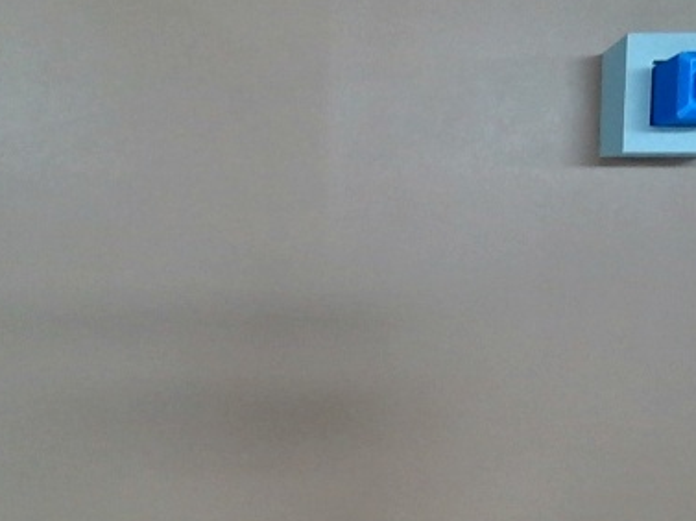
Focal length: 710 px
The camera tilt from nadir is 8 deg.
